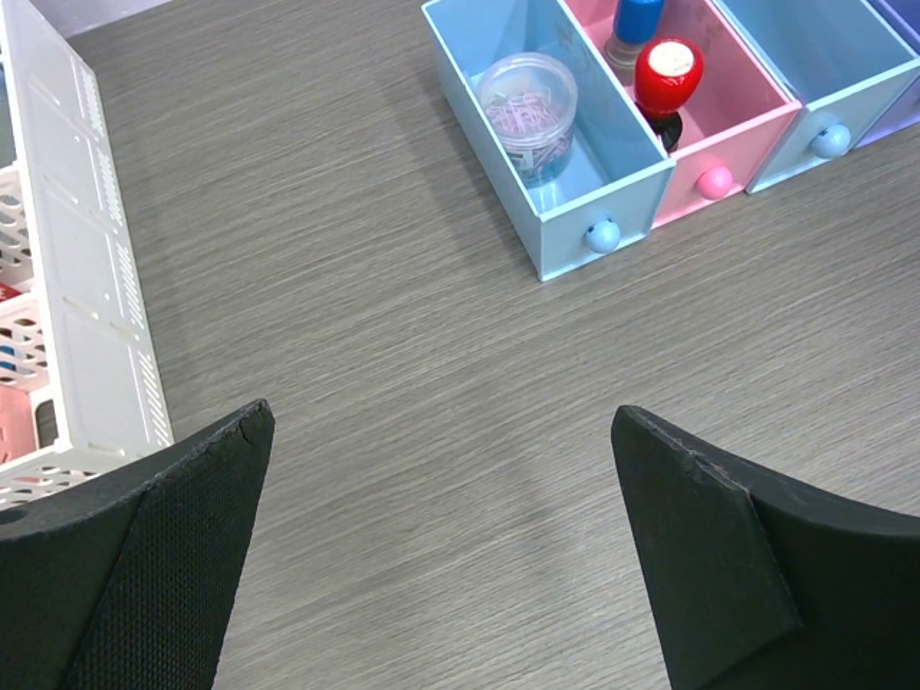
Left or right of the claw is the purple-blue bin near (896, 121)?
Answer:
Right.
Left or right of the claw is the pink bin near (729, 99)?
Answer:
Right.
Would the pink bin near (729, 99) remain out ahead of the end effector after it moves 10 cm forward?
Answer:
Yep.
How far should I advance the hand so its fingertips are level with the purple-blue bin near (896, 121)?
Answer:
Roughly 24.9 cm.
